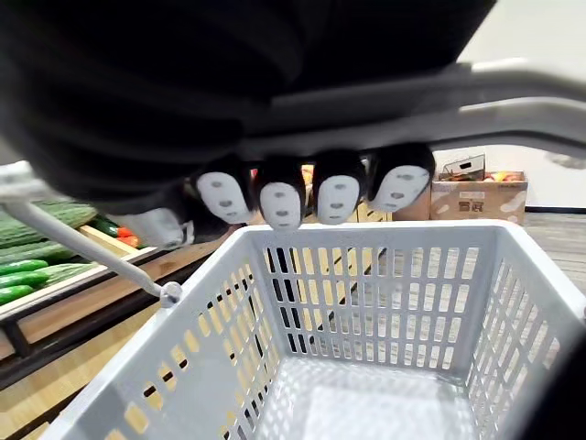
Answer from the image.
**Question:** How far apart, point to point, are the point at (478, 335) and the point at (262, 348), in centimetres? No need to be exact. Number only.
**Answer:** 23

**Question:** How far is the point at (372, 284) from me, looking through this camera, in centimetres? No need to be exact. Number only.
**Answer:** 30

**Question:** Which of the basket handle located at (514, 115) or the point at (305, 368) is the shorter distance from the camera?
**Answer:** basket handle located at (514, 115)

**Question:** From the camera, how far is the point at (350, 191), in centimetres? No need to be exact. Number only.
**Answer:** 8

